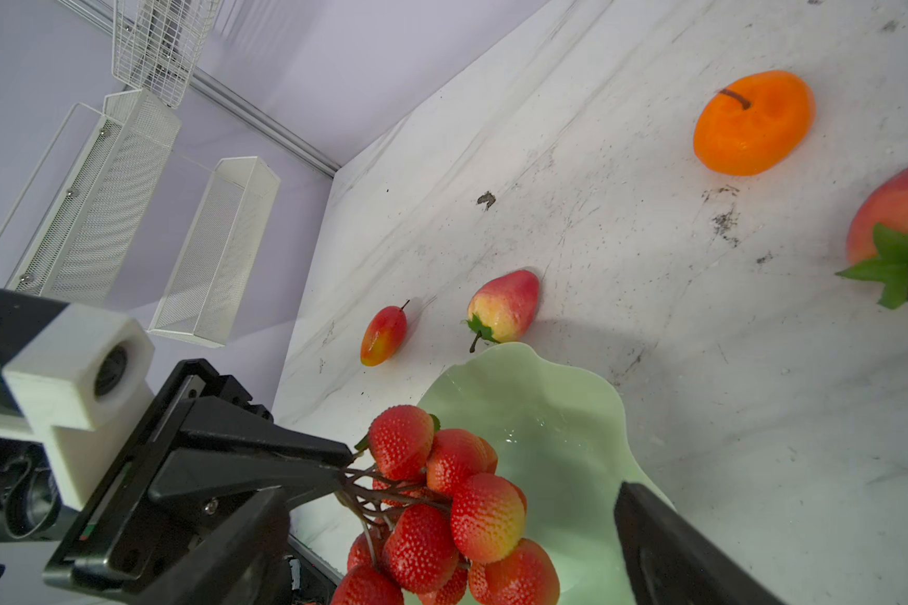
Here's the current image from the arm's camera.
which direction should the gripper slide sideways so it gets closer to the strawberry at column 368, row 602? left
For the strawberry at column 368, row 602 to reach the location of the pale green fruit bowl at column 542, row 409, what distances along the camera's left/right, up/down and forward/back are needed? right by 11.4 centimetres, up by 5.3 centimetres, forward by 11.7 centimetres
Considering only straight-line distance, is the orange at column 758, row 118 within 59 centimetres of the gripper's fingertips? yes
